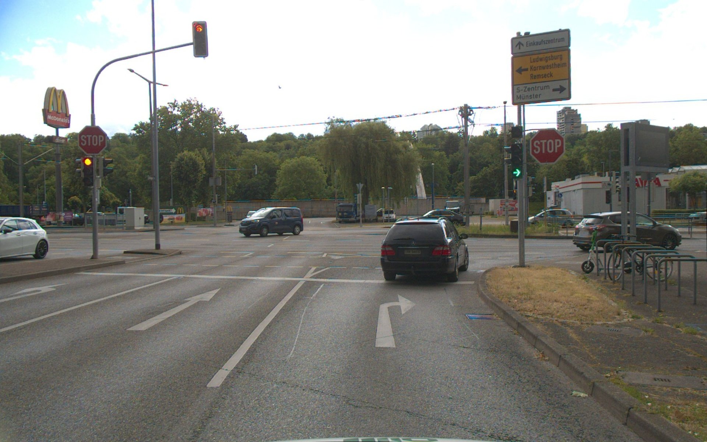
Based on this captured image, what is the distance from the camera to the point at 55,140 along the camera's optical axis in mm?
67304

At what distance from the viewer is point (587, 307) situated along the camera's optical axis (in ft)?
32.8

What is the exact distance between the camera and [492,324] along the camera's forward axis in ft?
28.9

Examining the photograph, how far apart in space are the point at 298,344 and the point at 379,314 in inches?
103

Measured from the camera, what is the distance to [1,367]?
19.4 ft

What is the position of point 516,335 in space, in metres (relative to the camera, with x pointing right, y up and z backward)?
(2.11, -1.51, -7.98)

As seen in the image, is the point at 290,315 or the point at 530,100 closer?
the point at 290,315

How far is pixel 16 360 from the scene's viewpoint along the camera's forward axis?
6233 mm

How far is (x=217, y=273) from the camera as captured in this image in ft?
54.3

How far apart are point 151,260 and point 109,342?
48.9 ft

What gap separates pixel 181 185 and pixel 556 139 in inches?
2510

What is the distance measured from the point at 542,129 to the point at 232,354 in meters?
11.6

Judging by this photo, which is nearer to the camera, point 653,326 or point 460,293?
point 653,326

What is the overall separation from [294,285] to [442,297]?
3.57 m

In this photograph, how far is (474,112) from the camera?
39157 mm

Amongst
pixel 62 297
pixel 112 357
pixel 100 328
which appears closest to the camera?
pixel 112 357

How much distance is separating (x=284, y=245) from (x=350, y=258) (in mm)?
8627

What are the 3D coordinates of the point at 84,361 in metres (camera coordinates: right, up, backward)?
(-2.84, -1.42, -6.16)

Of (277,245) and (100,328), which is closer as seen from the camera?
(100,328)

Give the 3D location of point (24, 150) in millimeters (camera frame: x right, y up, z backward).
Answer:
(-28836, 5452, -51175)

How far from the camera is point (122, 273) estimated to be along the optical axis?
54.4 ft

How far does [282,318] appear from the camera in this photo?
9139 millimetres

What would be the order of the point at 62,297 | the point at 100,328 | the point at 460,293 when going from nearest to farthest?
the point at 100,328 → the point at 62,297 → the point at 460,293
